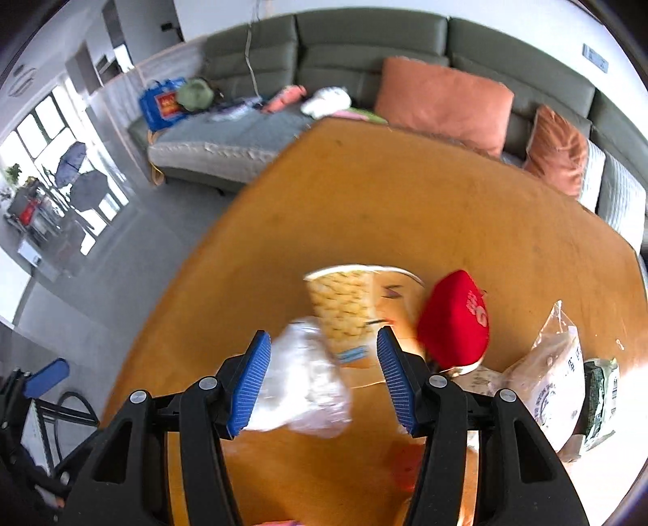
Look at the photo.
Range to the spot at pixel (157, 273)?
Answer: The camera sees the spot at pixel (157, 273) at a depth of 1111 mm.
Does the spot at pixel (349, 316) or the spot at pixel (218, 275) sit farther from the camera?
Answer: Of the spot at pixel (349, 316) and the spot at pixel (218, 275), the one sitting further away is the spot at pixel (218, 275).
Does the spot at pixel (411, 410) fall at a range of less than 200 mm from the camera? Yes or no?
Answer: Yes
